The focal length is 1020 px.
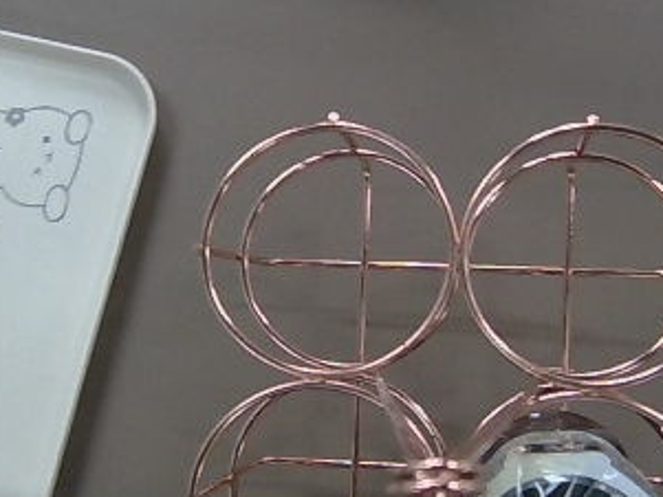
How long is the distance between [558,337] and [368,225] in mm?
107

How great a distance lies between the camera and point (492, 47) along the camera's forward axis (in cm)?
52.2

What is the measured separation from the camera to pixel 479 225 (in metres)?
0.502

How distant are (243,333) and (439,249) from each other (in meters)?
0.104

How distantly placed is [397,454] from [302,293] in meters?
0.090

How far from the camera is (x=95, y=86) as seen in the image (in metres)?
0.529

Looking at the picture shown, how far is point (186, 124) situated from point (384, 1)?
12.1 centimetres

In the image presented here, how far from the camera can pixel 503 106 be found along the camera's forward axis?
20.30 inches

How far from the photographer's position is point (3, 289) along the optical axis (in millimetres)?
511

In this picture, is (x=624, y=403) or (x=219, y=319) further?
(x=219, y=319)

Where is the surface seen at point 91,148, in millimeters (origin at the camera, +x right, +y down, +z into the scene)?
(-122, -51, 523)

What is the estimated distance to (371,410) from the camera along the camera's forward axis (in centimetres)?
48.9

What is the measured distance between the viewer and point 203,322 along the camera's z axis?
503mm

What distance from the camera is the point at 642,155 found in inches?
19.93

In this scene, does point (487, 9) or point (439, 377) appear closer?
point (439, 377)

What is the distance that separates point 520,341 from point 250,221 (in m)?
0.145

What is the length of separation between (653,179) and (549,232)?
0.057 m

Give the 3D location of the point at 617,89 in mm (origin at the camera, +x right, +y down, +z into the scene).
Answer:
(144, -80, 514)

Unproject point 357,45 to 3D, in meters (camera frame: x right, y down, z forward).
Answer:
(0.014, -0.105, 0.527)

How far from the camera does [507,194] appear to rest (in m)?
0.507
